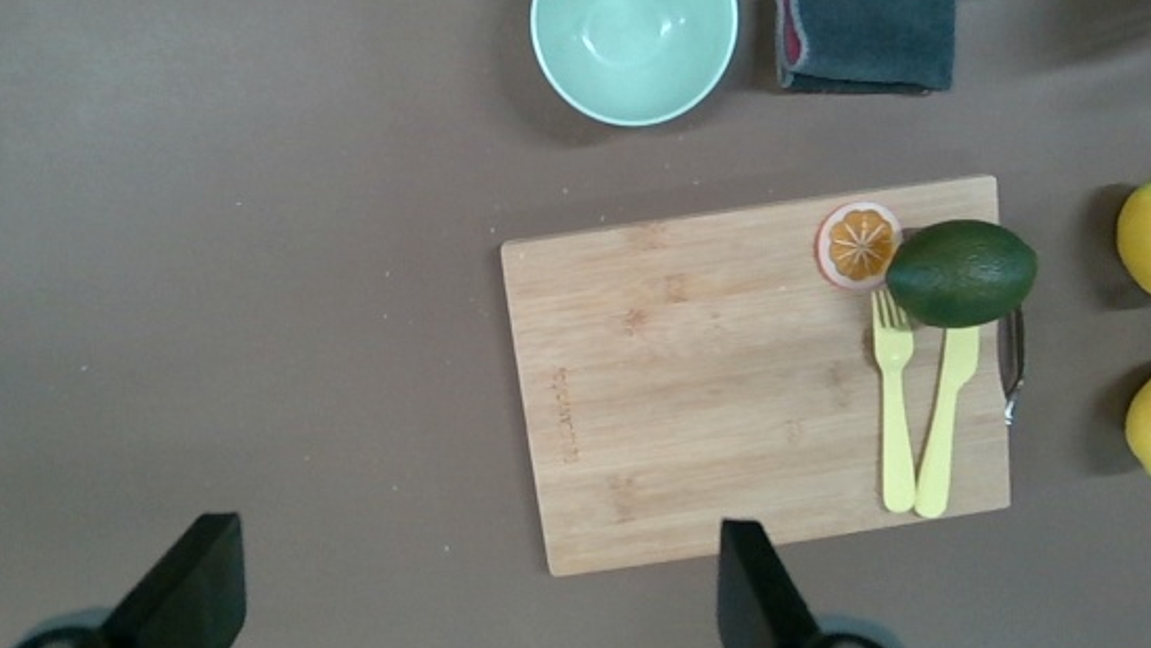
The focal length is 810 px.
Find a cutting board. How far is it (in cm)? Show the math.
Location: (700, 381)
Edges: (746, 209), (793, 541)
Size in pixels = sqrt((793 - 746)**2 + (541 - 209)**2) = 335 px
Real size ~ 23.7 cm
Distance = focal length * real size / size in pixels = 810 * 23.7 / 335 = 57.3 cm
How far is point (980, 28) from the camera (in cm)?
52.5
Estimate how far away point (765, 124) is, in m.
0.532
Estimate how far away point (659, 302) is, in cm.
53.4
